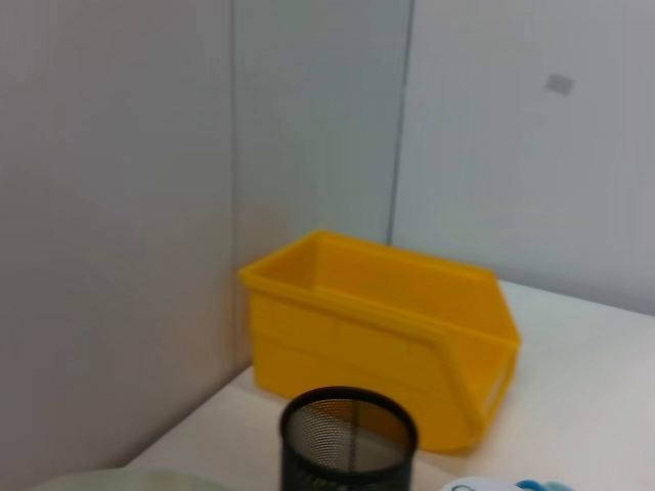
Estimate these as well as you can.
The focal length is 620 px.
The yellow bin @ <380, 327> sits 48.3 centimeters from the camera.
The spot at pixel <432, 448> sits 50.6 centimeters from the camera.
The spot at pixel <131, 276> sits 45.5 centimeters from the camera.
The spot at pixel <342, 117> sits 71.1 centimeters from the camera.
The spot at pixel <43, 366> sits 40.3 centimeters from the camera.
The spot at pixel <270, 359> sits 56.0 centimeters from the camera.
